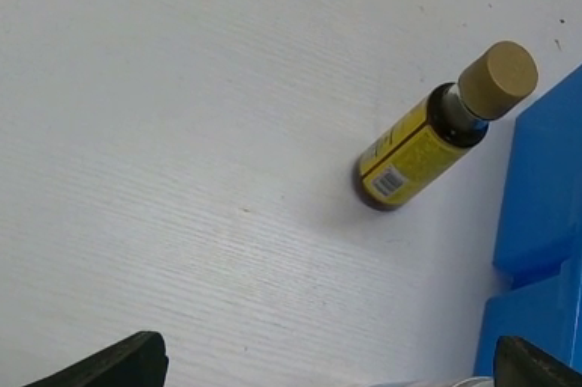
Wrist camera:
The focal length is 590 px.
**Question:** What width must the gripper clear to close on the gold cap at (498, 80)?
**Answer:** about 0.036 m

